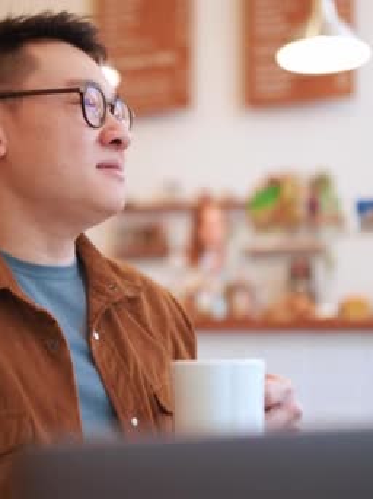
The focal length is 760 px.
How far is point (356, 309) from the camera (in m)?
4.07
